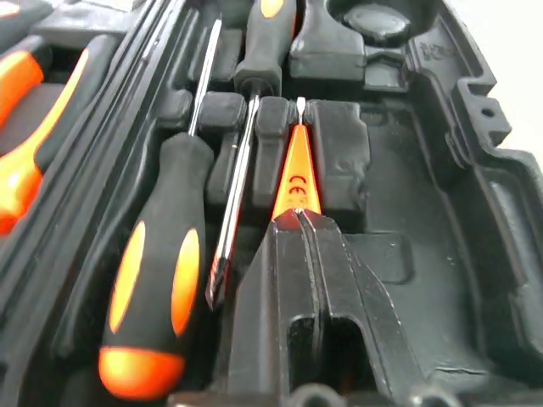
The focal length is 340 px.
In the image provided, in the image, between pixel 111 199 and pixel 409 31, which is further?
pixel 409 31

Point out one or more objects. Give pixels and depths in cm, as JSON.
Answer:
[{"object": "larger black-shafted screwdriver", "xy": [157, 281], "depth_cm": 8.7}, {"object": "small orange tester screwdriver", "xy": [296, 174], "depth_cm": 11.3}, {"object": "thin screwdriver", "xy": [233, 204], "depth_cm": 11.0}]

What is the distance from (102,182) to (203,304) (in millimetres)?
49

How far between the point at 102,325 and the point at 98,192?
0.126 ft

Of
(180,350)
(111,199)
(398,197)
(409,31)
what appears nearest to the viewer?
(180,350)

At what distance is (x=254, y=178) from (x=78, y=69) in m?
0.088

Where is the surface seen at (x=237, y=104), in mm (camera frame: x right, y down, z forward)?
(-13, -39, 131)

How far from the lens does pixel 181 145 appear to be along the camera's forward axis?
0.119 m

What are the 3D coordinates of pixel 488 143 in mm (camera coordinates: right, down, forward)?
(76, -22, 116)

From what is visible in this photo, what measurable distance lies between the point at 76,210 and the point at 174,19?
0.107 meters

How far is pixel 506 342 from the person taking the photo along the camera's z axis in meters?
0.093

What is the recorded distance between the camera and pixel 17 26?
158mm

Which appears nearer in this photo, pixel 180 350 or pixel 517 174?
pixel 180 350

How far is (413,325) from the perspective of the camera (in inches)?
3.91

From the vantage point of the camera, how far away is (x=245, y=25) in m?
0.179

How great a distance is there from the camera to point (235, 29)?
177 millimetres

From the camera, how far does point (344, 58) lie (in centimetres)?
15.0

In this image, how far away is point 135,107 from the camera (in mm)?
122
